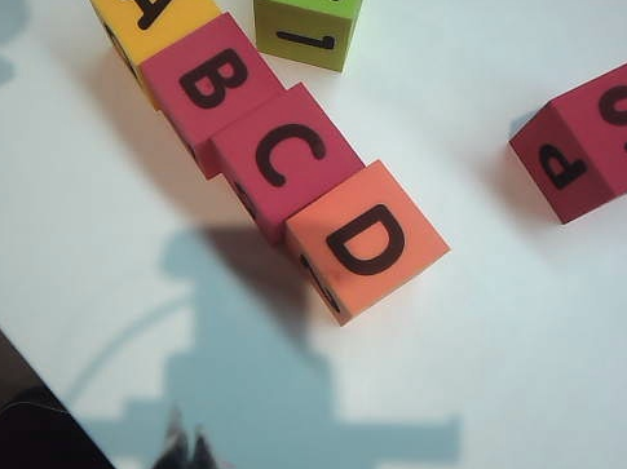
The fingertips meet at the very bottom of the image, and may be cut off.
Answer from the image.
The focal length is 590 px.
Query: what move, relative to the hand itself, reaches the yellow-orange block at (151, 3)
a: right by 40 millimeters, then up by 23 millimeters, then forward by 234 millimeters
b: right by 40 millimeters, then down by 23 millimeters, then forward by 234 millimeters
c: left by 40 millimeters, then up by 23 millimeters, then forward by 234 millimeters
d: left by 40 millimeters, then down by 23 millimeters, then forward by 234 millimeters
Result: c
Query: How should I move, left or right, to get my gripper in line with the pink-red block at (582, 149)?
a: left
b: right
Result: b
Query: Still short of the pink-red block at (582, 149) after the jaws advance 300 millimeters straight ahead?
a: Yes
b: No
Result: b
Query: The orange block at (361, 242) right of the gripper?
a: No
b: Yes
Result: b
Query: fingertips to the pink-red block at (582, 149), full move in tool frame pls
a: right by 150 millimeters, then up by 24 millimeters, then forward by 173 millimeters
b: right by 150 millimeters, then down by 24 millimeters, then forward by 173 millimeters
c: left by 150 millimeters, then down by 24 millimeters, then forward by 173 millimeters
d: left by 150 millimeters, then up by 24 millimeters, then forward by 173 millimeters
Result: b
